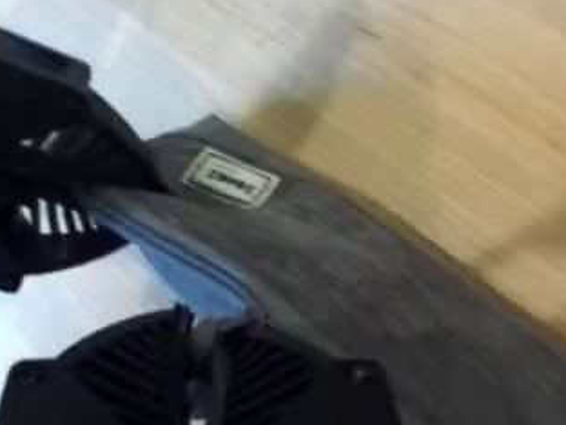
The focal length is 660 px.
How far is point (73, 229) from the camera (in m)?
0.260
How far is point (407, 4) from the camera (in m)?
0.287
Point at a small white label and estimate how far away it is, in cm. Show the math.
Pixel: (242, 184)
Edges: (191, 163), (270, 196)
Size in the image = sqrt((270 - 191)^2 + (196 - 163)^2) = 86 px
Real size ≈ 3.5 cm
Distance from the camera = focal length * real size / size in the image = 660 * 3.5 / 86 = 26.9 cm
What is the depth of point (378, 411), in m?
0.132
